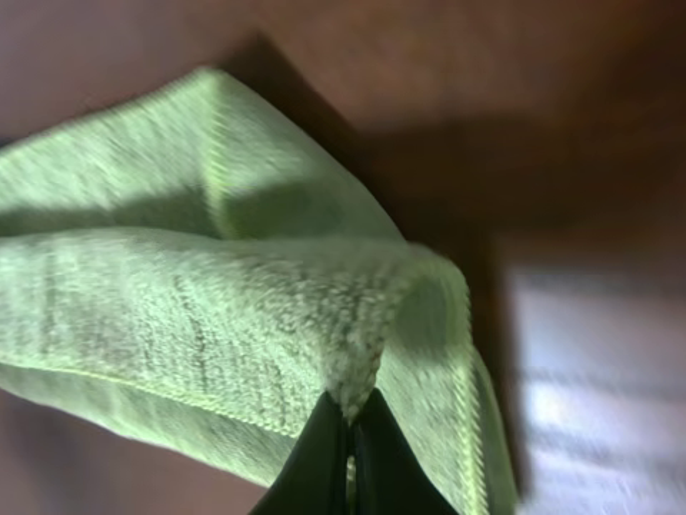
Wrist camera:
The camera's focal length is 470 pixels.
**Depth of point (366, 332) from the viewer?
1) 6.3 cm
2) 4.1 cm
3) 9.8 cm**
3

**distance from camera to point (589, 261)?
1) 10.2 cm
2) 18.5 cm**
1

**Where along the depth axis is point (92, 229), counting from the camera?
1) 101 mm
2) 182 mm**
2

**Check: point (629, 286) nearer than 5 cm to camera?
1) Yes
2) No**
2

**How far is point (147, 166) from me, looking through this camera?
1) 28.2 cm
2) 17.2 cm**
2

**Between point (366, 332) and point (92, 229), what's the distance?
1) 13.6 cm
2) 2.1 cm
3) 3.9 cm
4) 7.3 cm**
1

